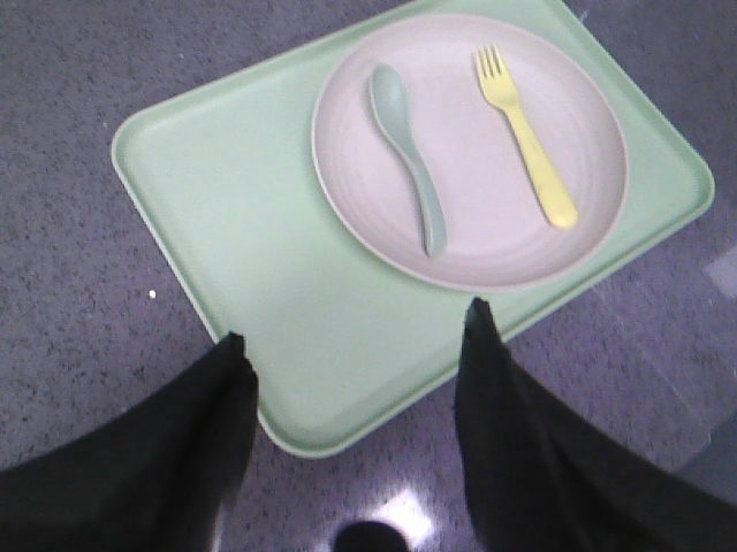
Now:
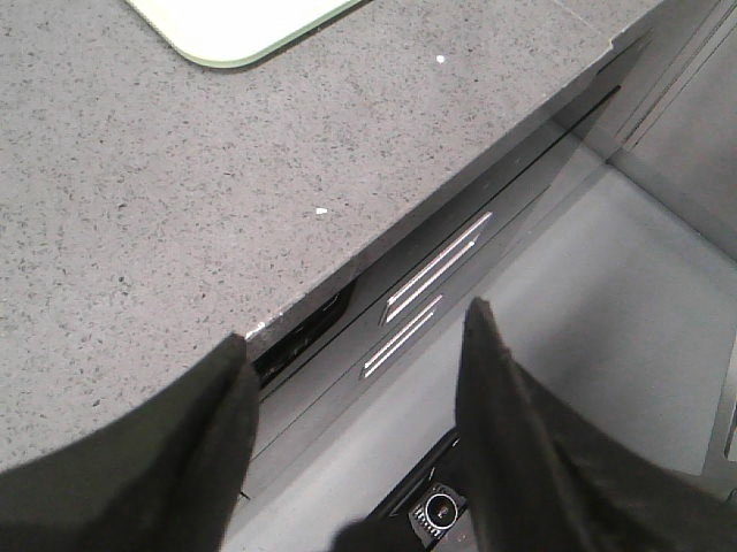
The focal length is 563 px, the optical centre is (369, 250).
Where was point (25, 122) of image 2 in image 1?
hidden
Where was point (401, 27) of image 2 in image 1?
hidden
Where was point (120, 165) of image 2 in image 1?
out of view
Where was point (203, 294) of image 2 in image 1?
out of view
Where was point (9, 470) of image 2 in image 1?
on the gripper
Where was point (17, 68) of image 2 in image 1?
hidden
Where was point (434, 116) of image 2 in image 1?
hidden
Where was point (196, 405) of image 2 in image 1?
on the gripper
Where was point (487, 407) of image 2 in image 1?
on the gripper
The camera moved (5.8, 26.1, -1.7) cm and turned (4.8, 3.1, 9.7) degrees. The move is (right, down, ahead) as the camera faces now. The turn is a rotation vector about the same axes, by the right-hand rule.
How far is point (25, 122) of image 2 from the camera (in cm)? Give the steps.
Match in image 1: hidden, so can't triangulate
Estimated depth ≈ 30.9 cm
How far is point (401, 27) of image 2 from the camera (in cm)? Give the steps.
Match in image 1: hidden, so can't triangulate
Estimated depth ≈ 37.2 cm
